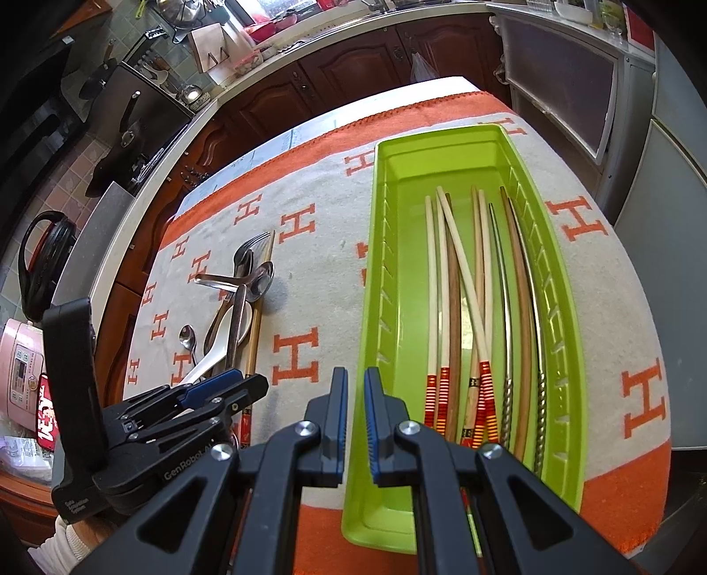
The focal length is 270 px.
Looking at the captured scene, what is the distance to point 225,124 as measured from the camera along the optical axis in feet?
2.61

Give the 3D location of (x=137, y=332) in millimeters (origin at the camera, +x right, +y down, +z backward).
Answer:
(-390, 49, -369)

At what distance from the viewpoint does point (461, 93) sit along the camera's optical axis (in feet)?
0.93

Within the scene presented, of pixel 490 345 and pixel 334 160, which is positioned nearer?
pixel 490 345

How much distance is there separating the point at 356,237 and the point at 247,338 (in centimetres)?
14.1

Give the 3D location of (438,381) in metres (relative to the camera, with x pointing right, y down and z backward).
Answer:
(0.052, 0.048, -0.159)

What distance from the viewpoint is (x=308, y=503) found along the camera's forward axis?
15.8cm

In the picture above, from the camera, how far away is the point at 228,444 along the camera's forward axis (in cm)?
6.8

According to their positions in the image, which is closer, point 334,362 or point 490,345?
point 490,345

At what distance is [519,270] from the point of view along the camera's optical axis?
16.2 centimetres

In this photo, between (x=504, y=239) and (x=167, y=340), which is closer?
(x=504, y=239)

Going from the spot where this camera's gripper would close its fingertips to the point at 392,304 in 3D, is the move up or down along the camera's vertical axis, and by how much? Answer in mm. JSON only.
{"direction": "up", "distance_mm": 37}

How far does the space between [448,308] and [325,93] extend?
39.90 inches

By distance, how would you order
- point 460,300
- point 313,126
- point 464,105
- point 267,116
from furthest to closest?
point 267,116
point 313,126
point 464,105
point 460,300

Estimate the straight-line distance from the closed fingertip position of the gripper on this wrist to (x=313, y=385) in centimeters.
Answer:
8.0

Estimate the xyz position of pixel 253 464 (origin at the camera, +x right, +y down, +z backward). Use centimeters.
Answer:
(-3.0, 4.7, -6.7)

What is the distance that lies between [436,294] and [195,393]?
19.1cm

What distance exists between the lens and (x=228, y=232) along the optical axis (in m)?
0.34

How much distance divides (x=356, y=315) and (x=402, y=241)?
7.2cm

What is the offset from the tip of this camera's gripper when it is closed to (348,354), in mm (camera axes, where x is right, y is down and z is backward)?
(-6, 0, -68)

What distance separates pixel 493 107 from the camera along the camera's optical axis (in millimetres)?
251

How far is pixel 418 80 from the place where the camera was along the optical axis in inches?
27.42

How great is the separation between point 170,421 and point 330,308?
0.485ft

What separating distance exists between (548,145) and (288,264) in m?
0.32

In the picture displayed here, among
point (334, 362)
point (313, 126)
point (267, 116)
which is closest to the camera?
point (334, 362)

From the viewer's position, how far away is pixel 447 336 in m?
0.17

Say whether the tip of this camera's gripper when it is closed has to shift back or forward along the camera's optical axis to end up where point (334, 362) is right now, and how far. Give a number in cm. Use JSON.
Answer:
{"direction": "forward", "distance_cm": 7.0}
